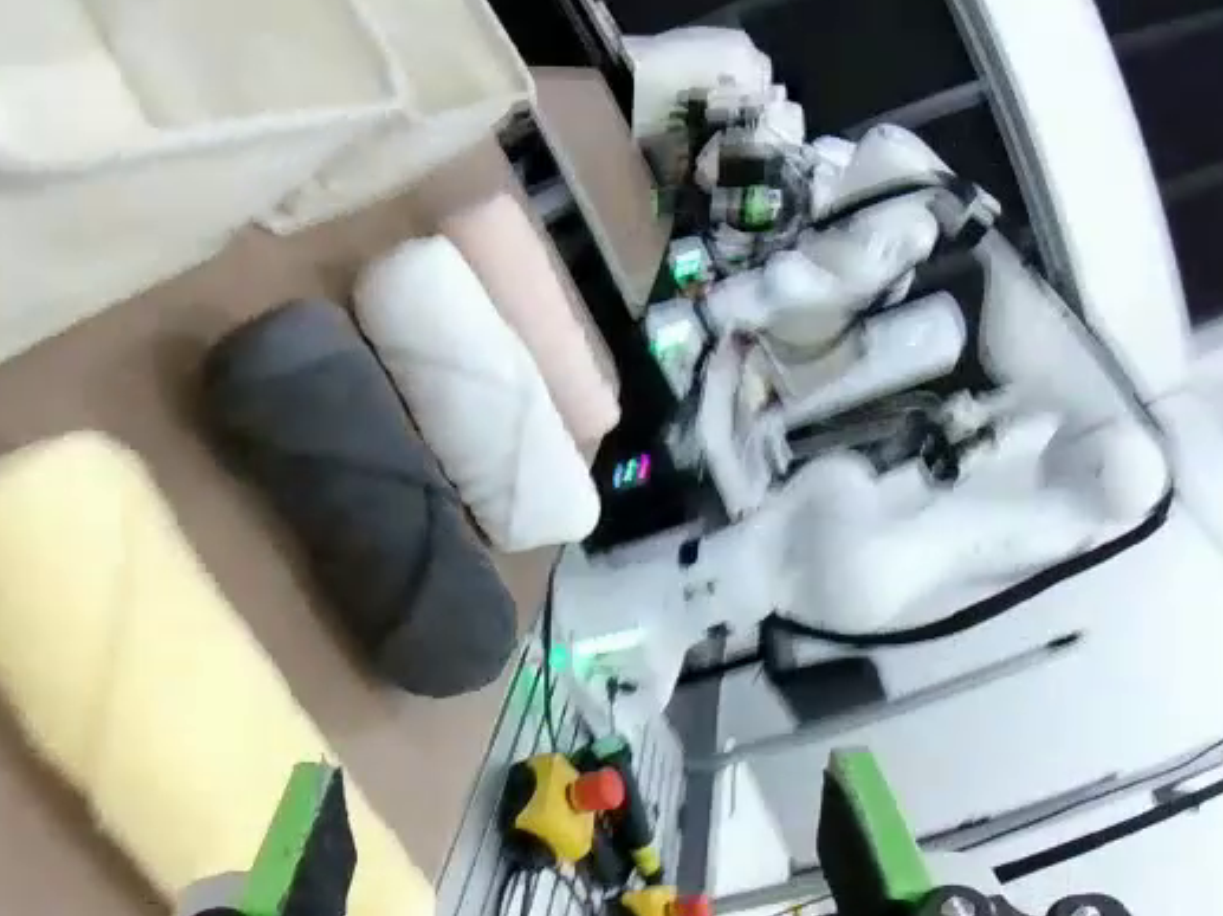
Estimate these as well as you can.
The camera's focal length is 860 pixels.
Query: Which vertical edge of the frame is not the closest one to the dark grey towel @ x=303, y=413, right or left? Answer in JSON.
Result: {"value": "right"}
Query: Hit the yellow roll sideways toward the farthest side edge of the frame. Which way is that, right or left? Answer in JSON.
Result: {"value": "right"}
